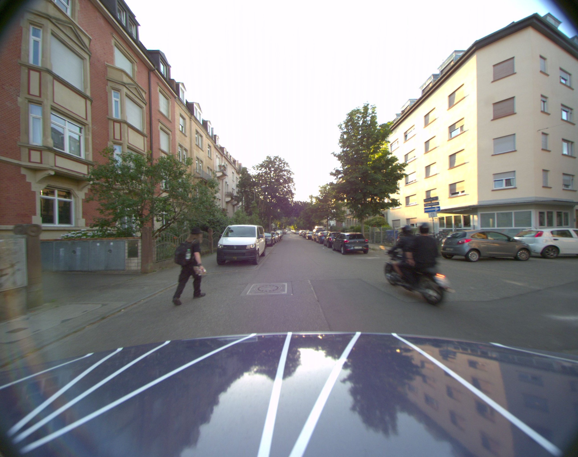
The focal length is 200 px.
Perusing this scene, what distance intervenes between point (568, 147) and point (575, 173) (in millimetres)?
2260

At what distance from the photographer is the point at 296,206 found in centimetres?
3309

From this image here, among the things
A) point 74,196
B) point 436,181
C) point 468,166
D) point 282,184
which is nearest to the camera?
point 74,196

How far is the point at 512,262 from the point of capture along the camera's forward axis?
9.73 meters

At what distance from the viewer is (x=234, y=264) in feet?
29.0

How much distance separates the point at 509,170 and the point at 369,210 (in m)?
11.4

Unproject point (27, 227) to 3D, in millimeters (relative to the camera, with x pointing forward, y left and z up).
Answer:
(8878, 11469, 125)

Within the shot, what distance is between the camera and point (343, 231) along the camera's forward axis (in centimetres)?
3548

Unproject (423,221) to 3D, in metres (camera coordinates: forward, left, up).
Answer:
(23.54, -15.48, 1.08)

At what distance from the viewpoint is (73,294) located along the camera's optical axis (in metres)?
5.55

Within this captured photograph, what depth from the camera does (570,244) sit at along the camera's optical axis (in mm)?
9697

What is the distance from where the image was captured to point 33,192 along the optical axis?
909cm

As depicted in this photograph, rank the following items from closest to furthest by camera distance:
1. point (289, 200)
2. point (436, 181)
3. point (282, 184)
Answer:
1. point (436, 181)
2. point (282, 184)
3. point (289, 200)

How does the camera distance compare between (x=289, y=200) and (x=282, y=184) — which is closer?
(x=282, y=184)

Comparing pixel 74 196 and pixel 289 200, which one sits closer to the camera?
pixel 74 196

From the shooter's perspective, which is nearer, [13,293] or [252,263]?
[13,293]

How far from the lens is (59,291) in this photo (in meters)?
5.77

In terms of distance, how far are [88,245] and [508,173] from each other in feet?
85.2

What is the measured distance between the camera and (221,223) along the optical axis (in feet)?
60.9

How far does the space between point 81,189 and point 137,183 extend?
5584 millimetres

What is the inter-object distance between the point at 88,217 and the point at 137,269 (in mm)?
7412

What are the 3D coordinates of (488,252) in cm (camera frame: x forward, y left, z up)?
(929, -909, -98)

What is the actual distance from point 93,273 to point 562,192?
101ft
